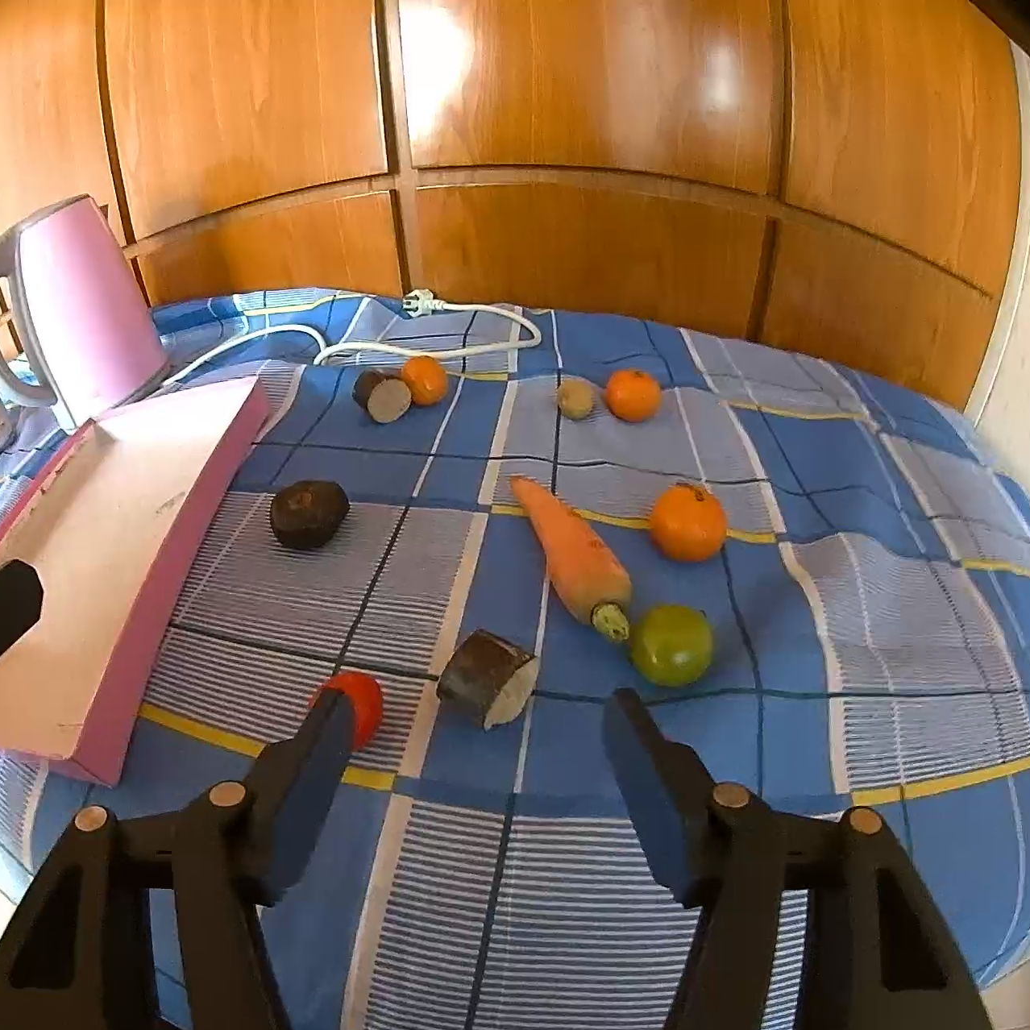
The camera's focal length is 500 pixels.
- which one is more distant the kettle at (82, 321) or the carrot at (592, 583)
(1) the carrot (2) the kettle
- 2
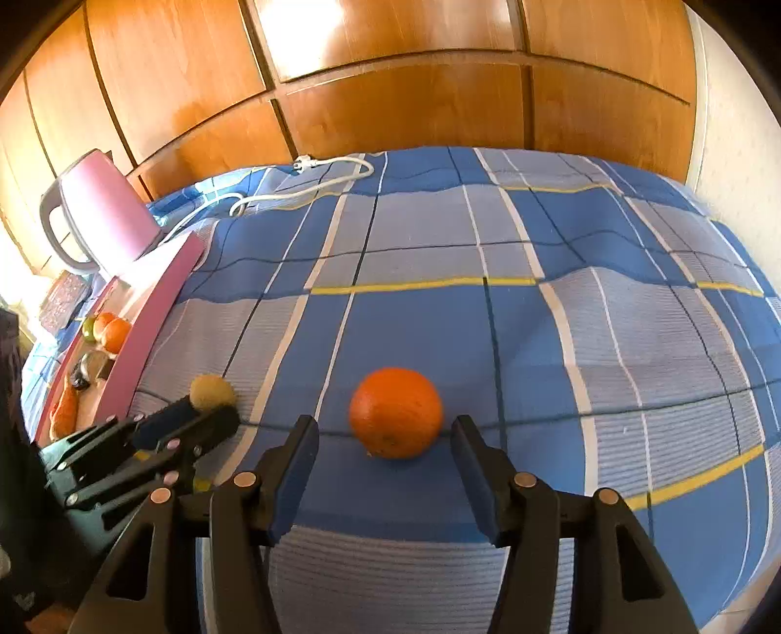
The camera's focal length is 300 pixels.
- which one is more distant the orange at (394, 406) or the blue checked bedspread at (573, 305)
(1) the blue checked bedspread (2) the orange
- 1
